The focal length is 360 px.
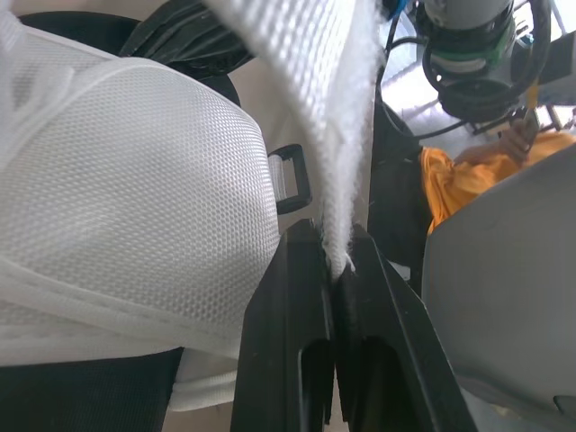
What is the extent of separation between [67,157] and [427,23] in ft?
0.790

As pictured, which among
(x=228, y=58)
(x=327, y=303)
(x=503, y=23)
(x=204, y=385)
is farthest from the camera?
(x=503, y=23)

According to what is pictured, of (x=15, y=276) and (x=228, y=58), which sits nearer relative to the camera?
(x=15, y=276)

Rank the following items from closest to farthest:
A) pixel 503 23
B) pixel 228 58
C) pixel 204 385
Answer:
pixel 204 385
pixel 228 58
pixel 503 23

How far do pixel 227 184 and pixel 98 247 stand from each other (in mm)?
37

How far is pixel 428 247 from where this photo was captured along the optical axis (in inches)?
10.74

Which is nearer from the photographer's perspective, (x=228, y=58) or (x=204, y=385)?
(x=204, y=385)

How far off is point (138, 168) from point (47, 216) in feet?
0.079

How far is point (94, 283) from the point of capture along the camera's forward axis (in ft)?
0.240

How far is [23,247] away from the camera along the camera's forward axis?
0.068 meters

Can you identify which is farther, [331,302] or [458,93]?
[458,93]

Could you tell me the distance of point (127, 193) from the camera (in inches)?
3.36

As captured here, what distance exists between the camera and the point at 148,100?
0.104 metres

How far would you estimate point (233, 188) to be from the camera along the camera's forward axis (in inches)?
3.94

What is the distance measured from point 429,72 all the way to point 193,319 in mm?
278

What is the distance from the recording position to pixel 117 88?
10.0 cm

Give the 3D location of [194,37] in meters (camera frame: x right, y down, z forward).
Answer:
(-0.036, -0.069, 0.138)

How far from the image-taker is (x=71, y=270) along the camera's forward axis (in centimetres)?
7.3

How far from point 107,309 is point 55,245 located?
17 mm

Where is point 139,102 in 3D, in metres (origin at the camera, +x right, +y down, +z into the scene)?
(-0.043, -0.032, 0.102)

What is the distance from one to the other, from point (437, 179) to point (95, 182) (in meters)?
0.903

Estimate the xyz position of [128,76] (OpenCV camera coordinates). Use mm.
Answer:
(-47, -41, 105)

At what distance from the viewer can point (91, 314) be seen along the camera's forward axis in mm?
73
